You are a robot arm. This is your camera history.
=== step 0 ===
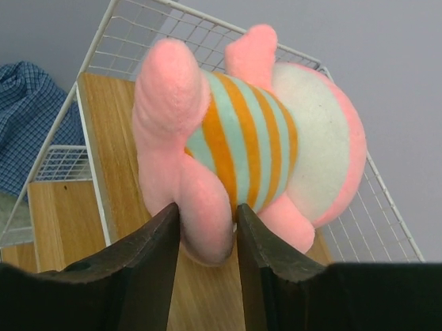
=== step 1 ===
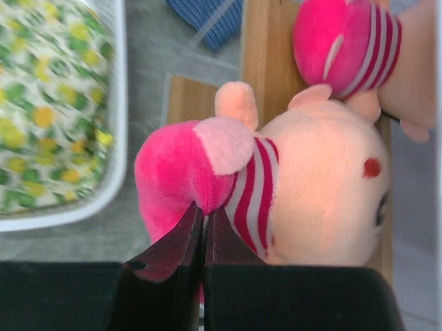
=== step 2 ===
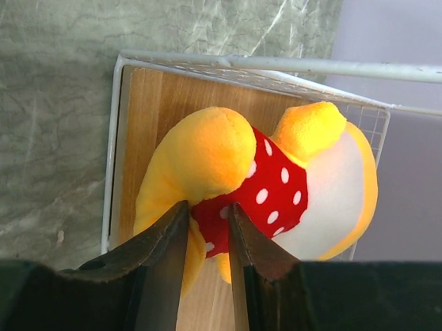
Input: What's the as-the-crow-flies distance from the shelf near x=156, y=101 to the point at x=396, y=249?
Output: Approx. 30.1 centimetres.
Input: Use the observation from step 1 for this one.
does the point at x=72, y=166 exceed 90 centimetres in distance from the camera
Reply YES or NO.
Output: NO.
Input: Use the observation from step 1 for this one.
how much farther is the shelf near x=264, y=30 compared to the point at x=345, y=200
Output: Approx. 12.1 centimetres.
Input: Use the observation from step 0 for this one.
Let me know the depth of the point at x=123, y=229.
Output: Approx. 16.5 centimetres.
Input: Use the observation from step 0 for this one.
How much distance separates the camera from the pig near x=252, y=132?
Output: Approx. 14.4 centimetres.
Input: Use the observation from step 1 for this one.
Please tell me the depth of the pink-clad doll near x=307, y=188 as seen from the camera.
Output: Approx. 15.5 centimetres.
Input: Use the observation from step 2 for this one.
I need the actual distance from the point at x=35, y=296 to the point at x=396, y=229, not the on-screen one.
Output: Approx. 36.3 centimetres.
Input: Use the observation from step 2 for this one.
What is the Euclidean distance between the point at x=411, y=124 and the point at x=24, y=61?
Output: Approx. 32.5 centimetres.
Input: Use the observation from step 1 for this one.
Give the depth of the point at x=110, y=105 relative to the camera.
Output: Approx. 39.9 centimetres.
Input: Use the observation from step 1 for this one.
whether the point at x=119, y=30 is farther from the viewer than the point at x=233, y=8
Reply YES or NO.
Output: NO.
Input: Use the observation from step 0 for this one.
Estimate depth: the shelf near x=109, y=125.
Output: Approx. 19.1 centimetres.
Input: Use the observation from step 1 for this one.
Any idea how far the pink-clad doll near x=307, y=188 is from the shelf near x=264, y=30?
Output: Approx. 18.1 centimetres.
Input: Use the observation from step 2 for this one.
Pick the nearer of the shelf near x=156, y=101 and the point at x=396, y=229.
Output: The shelf near x=156, y=101.
